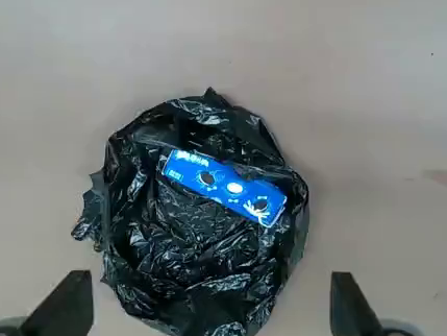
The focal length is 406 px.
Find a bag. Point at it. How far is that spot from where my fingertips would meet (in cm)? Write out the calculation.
Where the fingertips would meet: pixel (213, 278), depth: about 15.6 cm
Bag: pixel (202, 250), depth: about 64.7 cm
Ahead = object depth - fingertip depth = 64.7 - 15.6 = 49.1 cm
Right of the fingertips: about -4.4 cm
Down from the fingertips: about 11.4 cm
Distance = sqrt(ahead^2 + right^2 + down^2) = sqrt(49.1^2 + (-4.4)^2 + 11.4^2) = 50.6 cm
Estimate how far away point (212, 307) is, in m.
0.62
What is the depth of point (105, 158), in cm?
57.4
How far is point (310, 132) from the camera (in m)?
0.62
